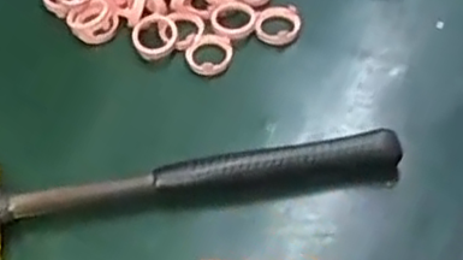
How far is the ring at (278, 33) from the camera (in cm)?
48.9
